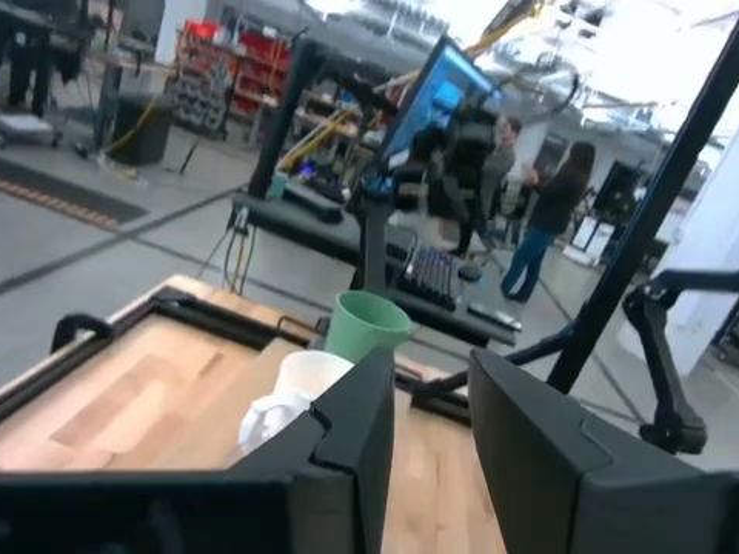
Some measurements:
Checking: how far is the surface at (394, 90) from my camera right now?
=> About 132.3 cm.
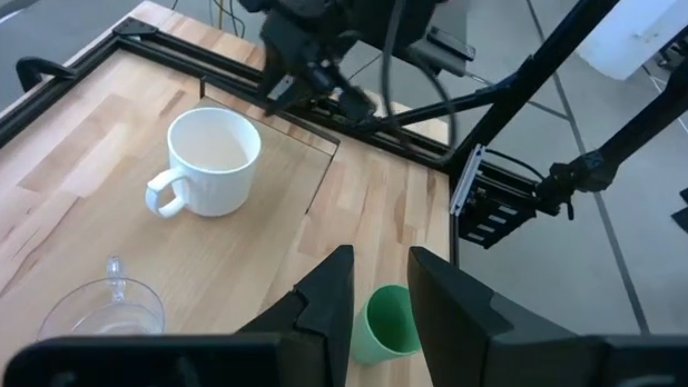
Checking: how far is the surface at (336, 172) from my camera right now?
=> About 71.6 cm.
